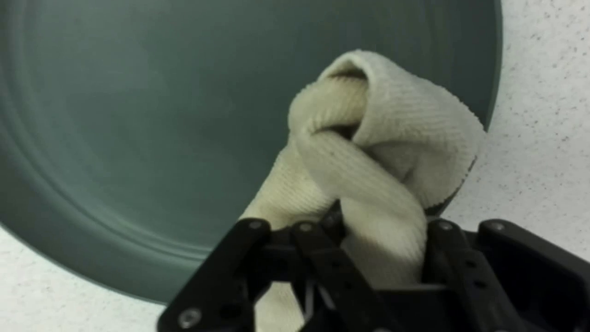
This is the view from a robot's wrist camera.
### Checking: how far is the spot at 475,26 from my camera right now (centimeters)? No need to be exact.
About 16 cm

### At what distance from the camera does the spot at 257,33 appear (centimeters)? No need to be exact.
About 16 cm

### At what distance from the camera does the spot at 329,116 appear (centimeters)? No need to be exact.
About 12 cm

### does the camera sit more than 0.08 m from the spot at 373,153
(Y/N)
Y

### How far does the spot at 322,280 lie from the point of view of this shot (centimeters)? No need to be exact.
About 9 cm

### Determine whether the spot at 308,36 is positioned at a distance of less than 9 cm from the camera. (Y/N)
N

